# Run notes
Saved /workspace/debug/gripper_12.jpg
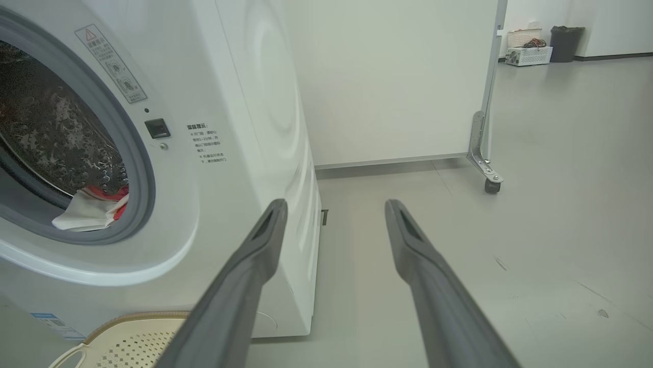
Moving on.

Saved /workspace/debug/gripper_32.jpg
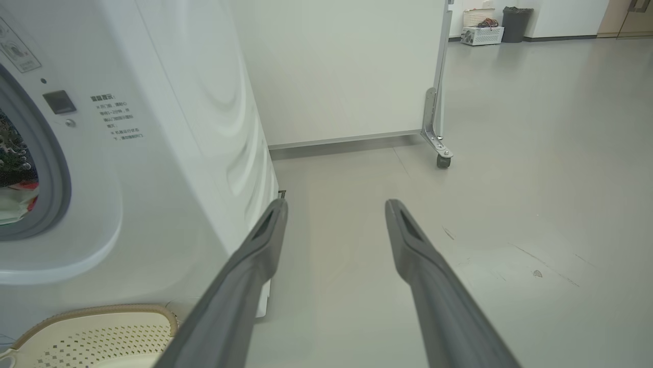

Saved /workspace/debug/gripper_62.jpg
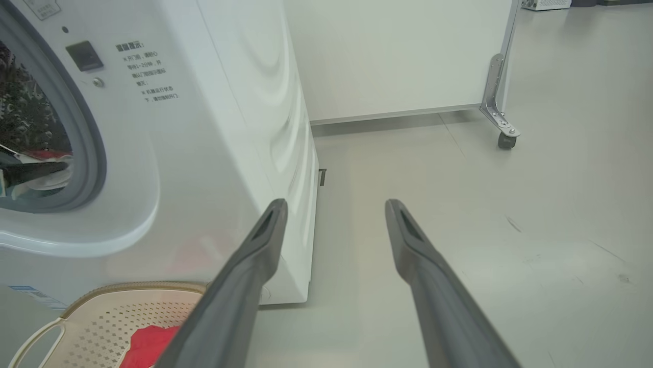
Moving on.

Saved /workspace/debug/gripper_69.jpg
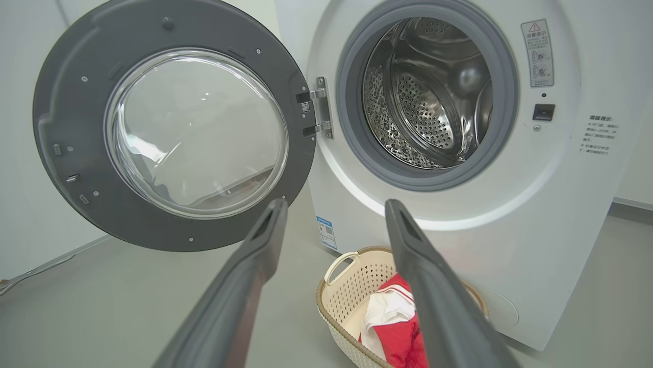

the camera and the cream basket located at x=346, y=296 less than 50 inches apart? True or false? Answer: true
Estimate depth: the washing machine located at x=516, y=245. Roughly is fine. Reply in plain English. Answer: The washing machine located at x=516, y=245 appears at a camera distance of 15 inches.
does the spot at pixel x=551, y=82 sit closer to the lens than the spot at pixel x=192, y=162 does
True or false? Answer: true
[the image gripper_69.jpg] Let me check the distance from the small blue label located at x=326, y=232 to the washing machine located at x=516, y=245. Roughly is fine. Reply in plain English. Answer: Going straight from the small blue label located at x=326, y=232 to the washing machine located at x=516, y=245 covers 18 inches.
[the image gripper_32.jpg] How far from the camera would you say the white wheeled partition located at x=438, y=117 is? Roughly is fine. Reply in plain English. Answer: The white wheeled partition located at x=438, y=117 lies at roughly 36 inches from the camera.
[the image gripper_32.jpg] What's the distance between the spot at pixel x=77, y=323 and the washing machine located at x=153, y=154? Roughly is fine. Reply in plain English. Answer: The direct distance between the spot at pixel x=77, y=323 and the washing machine located at x=153, y=154 works out to 15 inches.
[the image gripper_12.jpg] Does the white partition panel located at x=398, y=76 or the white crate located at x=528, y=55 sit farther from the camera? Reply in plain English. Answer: Ranking the white partition panel located at x=398, y=76 and the white crate located at x=528, y=55 by depth, the farther comes out as the white crate.
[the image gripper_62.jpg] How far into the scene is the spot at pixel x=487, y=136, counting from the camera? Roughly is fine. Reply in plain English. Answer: From where the picture was taken, the spot at pixel x=487, y=136 is about 31 inches away.
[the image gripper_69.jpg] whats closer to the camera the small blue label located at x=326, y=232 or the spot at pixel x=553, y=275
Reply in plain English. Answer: Measured from the camera, the closer of the small blue label located at x=326, y=232 and the spot at pixel x=553, y=275 is the spot at pixel x=553, y=275.
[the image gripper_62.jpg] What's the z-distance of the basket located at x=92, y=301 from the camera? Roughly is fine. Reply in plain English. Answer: The camera sees the basket located at x=92, y=301 at a depth of 16 inches.
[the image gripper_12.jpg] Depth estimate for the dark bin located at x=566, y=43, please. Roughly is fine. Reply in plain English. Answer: Seen from the camera, the dark bin located at x=566, y=43 lies at a depth of 100 inches.
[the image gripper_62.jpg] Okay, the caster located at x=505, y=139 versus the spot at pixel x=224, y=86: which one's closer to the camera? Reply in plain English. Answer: Looking at the caster located at x=505, y=139 and the spot at pixel x=224, y=86, the camera sits closer to the spot at pixel x=224, y=86.
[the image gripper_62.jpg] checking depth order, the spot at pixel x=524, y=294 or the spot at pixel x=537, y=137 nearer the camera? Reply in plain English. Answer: Between the spot at pixel x=524, y=294 and the spot at pixel x=537, y=137, the one more in the foreground is the spot at pixel x=524, y=294.
